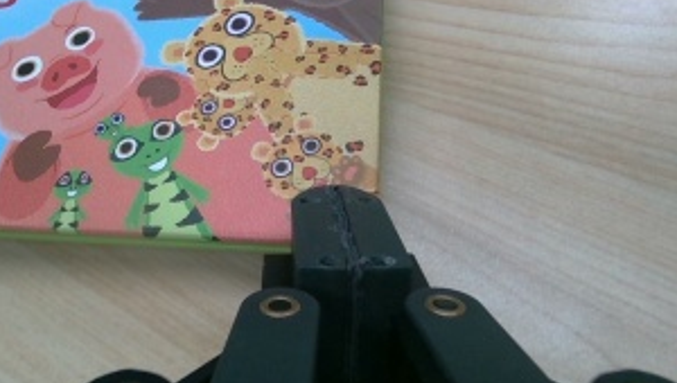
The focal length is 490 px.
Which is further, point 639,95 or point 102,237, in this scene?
point 639,95

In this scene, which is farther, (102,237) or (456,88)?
(456,88)

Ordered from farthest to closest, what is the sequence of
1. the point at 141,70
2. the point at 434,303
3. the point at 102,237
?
1. the point at 141,70
2. the point at 102,237
3. the point at 434,303

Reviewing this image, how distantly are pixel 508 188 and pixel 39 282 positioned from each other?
5.12 inches

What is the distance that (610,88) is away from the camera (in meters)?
0.14

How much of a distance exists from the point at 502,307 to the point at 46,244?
0.12 metres

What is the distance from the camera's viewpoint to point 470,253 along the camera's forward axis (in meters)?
0.12

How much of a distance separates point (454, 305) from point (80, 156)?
10.1 cm

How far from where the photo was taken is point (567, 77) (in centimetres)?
14.6

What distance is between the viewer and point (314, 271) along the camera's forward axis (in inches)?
2.84

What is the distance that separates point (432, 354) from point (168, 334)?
0.08m

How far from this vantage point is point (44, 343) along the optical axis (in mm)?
121

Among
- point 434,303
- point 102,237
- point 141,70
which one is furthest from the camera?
point 141,70

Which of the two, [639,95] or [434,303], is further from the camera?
[639,95]

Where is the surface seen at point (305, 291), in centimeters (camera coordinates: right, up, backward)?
(-0.5, -1.5, -7.3)

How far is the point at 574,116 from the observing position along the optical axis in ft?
0.46

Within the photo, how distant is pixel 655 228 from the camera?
0.12 m

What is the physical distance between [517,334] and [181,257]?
8.6 centimetres

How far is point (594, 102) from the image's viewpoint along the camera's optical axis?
14.1 centimetres

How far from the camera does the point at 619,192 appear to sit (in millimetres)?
129

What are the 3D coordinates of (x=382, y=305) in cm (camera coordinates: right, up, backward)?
(0.6, -1.7, -7.3)

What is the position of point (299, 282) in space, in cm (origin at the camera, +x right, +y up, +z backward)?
(-0.6, -1.4, -7.3)

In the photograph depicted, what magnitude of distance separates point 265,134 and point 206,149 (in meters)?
0.01
